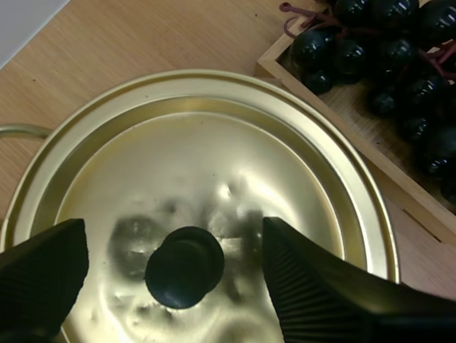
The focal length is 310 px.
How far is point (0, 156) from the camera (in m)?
0.229
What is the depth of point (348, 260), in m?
0.131
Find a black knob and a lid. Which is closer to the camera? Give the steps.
Black knob: pixel (186, 266), depth: about 10.7 cm
Lid: pixel (214, 151), depth: about 14.3 cm
Compare the depths: 10.7 < 14.3
Answer: black knob
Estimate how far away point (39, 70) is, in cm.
23.6
